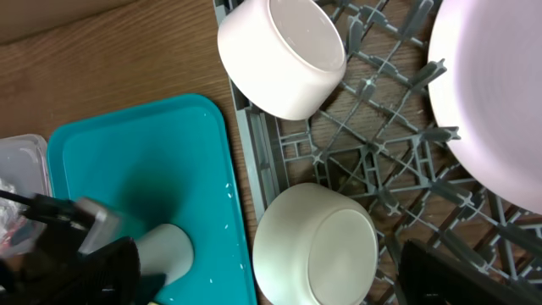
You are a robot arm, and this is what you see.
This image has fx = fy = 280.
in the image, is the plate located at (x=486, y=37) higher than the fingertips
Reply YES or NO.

YES

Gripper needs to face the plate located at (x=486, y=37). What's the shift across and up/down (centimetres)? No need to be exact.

Right: 17cm, up: 6cm

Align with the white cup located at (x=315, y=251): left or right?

Right

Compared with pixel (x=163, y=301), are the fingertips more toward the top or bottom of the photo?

Top

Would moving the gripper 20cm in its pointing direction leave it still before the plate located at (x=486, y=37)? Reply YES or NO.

NO

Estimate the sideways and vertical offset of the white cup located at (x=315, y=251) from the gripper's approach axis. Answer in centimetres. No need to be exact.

Right: 3cm, down: 8cm

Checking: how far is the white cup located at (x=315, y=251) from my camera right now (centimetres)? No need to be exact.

About 21cm

